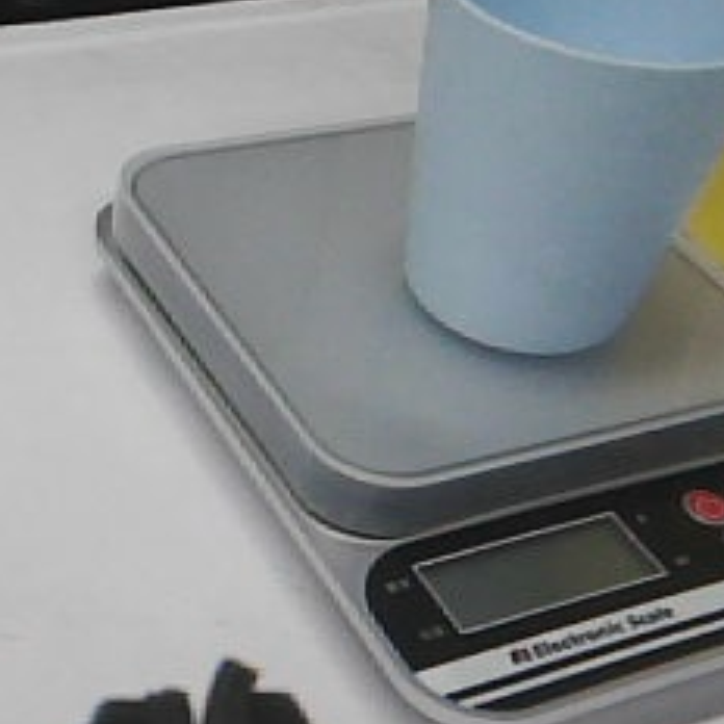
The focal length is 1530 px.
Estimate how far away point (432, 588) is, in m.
0.331
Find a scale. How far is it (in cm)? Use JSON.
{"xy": [547, 535], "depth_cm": 34.7}
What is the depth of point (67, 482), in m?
0.376
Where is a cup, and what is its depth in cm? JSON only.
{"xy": [650, 73], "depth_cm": 30.6}
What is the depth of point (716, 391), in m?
0.369
